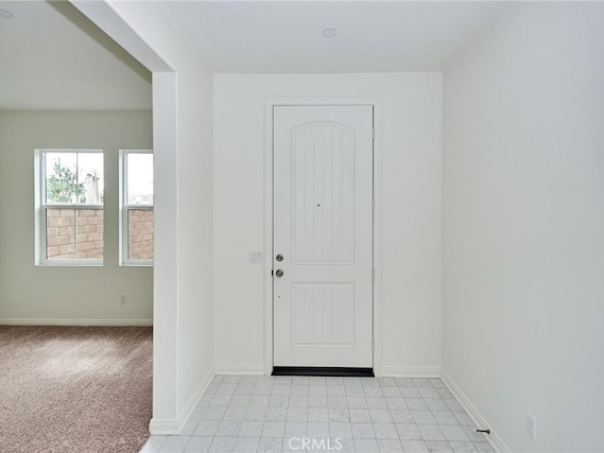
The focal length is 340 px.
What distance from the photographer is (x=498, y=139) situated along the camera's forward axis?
1.98 m

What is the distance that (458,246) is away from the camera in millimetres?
2539

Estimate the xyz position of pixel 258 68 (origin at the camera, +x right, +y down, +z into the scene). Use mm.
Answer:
(-357, -1283, 2731)

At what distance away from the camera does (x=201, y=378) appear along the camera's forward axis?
8.25 feet

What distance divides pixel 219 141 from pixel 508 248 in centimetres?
223

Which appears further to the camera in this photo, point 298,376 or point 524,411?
point 298,376

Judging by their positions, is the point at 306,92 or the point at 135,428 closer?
the point at 135,428

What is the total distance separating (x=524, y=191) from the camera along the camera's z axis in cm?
174

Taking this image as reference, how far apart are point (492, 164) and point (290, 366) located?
217 cm

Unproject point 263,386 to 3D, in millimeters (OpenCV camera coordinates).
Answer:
(-305, 1264, 2657)

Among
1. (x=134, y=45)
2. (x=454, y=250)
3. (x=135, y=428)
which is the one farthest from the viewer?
(x=454, y=250)

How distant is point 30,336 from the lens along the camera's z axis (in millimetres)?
3630

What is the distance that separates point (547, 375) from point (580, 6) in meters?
1.56

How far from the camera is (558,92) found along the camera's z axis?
1495 mm

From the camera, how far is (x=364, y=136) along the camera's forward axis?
286 cm

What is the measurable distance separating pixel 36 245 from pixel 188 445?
343 centimetres

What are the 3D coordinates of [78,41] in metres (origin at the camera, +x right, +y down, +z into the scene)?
(-1.62, -1.33, 2.39)

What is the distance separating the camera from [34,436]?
200 centimetres

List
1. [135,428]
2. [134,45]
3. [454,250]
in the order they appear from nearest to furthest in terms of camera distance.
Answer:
[134,45] → [135,428] → [454,250]

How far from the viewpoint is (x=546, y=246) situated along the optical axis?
1575 millimetres

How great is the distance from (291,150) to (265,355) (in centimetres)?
177

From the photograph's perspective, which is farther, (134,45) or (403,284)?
(403,284)

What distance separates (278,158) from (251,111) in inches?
18.0
